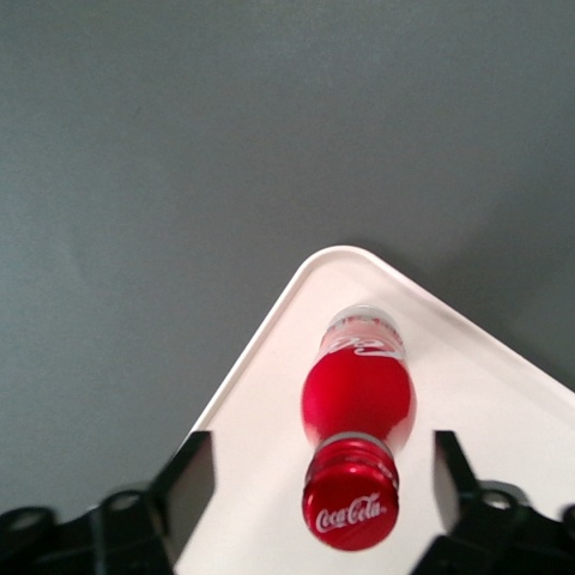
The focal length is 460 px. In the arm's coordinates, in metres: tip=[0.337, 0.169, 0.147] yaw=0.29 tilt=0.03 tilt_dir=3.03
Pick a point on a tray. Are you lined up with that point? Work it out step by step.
Tray: pixel (497, 407)
Where the gripper would land: (317, 446)
Offset right in the image ≈ 0.105 m
Offset up in the image ≈ -0.049 m (as if seen from straight overhead; perspective puts the point's pixel above the landing spot)
Image right, in the arm's axes = (cos(yaw), sin(yaw)) = (cos(0.29), sin(0.29)) = (0.958, 0.286)
Image up, in the arm's axes = (-sin(yaw), cos(yaw)) = (-0.286, 0.958)
Move = offset right × image right + offset up × image up = 0.105 × (0.958, 0.286) + (-0.049) × (-0.286, 0.958) = (0.115, -0.017) m
Goal = tip + move = (0.337, 0.169) + (0.115, -0.017) = (0.452, 0.152) m
Length of the move = √(0.115² + (-0.017)²) = 0.116 m
Lined up (within 0.02 m)? 0.116 ≥ 0.02, so no
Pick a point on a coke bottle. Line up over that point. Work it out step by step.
Coke bottle: pixel (357, 389)
Where the gripper would land: (317, 446)
Offset right in the image ≈ 0.013 m
Offset up in the image ≈ 0.009 m
Image right, in the arm's axes = (cos(yaw), sin(yaw)) = (cos(0.29), sin(0.29)) = (0.958, 0.286)
Image up, in the arm's axes = (-sin(yaw), cos(yaw)) = (-0.286, 0.958)
Move = offset right × image right + offset up × image up = 0.013 × (0.958, 0.286) + 0.009 × (-0.286, 0.958) = (0.010, 0.012) m
Goal = tip + move = (0.337, 0.169) + (0.010, 0.012) = (0.347, 0.181) m
Length of the move = √(0.010² + 0.012²) = 0.016 m
Lined up before moving (within 0.02 m)? 0.016 < 0.02, so yes
